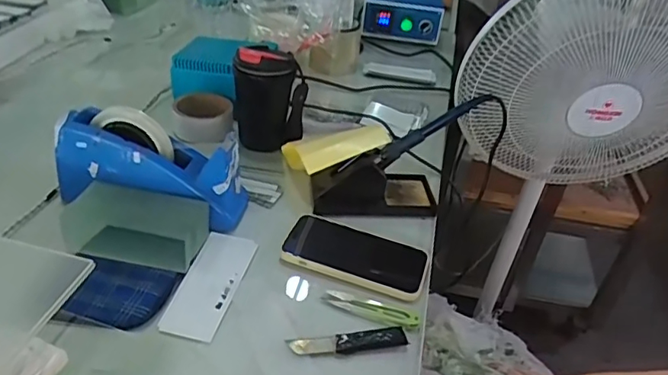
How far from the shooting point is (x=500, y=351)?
3.530ft

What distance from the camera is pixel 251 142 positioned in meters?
0.780

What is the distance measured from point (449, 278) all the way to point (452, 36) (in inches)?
24.36

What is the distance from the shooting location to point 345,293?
1.907 feet

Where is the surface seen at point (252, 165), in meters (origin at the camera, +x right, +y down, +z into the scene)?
(-0.117, -0.032, 0.776)

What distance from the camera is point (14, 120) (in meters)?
0.886

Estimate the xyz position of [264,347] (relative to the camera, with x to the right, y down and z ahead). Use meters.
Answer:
(-0.065, 0.150, 0.512)

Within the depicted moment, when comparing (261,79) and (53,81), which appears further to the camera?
(53,81)

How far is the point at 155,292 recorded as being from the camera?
0.547m

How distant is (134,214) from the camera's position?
57.5 centimetres

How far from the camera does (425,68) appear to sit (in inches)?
42.76

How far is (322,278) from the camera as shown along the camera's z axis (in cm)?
59.2

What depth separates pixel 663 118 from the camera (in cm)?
87.6

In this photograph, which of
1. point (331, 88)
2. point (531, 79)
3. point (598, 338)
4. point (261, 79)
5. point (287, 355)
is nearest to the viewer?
point (287, 355)

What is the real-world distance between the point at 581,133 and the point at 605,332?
3.469 ft

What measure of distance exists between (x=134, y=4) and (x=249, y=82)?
1.926 ft

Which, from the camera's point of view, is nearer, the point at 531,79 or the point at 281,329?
the point at 281,329

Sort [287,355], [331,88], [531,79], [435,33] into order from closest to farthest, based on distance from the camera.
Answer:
1. [287,355]
2. [531,79]
3. [331,88]
4. [435,33]

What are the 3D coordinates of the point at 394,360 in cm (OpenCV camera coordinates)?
(5.8, 16.6, 52.2)

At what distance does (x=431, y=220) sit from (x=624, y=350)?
138.9 cm

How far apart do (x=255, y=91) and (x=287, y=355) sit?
1.188 feet

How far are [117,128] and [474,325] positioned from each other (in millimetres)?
814

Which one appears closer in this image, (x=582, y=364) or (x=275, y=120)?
(x=275, y=120)
